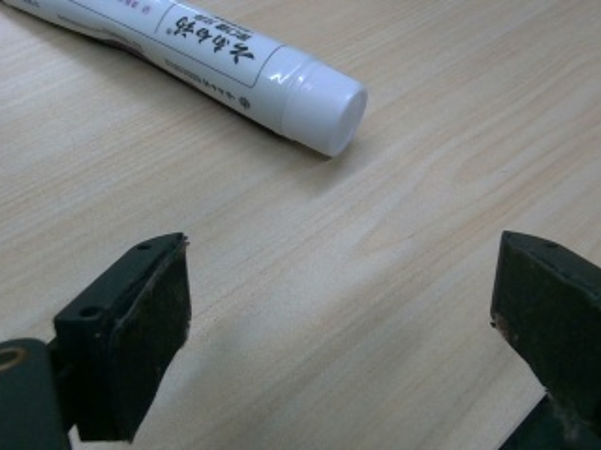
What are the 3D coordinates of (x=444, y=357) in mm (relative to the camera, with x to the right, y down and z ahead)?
(43, 39, 119)

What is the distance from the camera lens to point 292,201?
0.469 feet

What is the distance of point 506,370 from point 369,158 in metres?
0.084

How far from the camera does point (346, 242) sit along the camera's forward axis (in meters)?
0.136

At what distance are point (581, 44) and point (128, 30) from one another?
0.206 meters

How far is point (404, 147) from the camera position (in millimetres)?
157

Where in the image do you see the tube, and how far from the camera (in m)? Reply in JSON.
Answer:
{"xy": [325, 105], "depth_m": 0.132}

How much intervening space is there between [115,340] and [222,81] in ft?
0.339

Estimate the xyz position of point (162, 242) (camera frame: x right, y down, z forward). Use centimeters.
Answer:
(-2.9, 0.4, 8.7)

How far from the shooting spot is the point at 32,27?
0.597ft

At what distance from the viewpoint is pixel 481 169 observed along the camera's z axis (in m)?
0.153

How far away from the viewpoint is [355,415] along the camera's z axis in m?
0.111

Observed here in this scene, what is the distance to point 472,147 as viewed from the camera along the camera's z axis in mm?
158

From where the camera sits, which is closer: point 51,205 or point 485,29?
point 51,205

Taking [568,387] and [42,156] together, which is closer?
[568,387]

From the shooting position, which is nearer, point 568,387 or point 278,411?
point 568,387

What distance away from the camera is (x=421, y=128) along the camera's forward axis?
0.533 feet

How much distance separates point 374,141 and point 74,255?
0.112 meters
